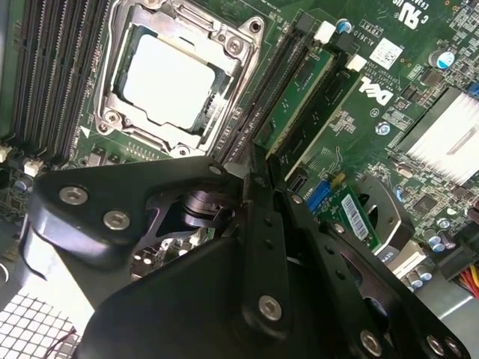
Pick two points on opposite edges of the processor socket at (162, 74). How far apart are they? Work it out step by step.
Actual size ≈ 7.7 cm
Edge pixels: (105, 62), (241, 92)
Size in pixels = √((241 − 105)² + (92 − 62)²) = 139 px
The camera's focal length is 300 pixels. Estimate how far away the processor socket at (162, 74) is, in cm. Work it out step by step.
Depth = focal length × actual size ÷ size in pixels = 300 × 7.7 ÷ 139 = 16.6 cm
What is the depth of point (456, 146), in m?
0.165
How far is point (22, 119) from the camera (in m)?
0.184
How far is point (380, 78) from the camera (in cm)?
16.1
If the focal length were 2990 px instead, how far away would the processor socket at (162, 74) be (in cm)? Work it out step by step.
Depth = focal length × actual size ÷ size in pixels = 2990 × 7.7 ÷ 139 = 165.6 cm
